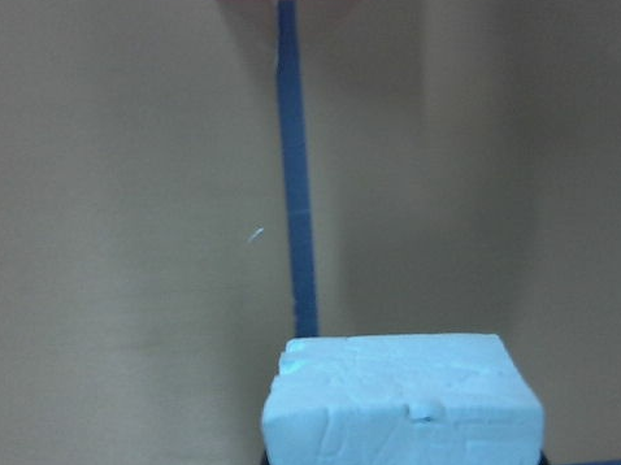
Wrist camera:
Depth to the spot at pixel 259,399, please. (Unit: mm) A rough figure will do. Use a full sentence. The spot at pixel 259,399 lies at roughly 282 mm from the camera.
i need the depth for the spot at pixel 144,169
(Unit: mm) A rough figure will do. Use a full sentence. The spot at pixel 144,169 is at a depth of 273 mm.
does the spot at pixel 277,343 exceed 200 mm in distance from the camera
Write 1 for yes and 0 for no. 1
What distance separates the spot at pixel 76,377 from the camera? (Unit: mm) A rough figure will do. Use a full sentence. The picture puts the spot at pixel 76,377 at a depth of 287 mm.
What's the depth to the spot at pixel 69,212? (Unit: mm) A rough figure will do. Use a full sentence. Looking through the camera, the spot at pixel 69,212 is about 278 mm away.
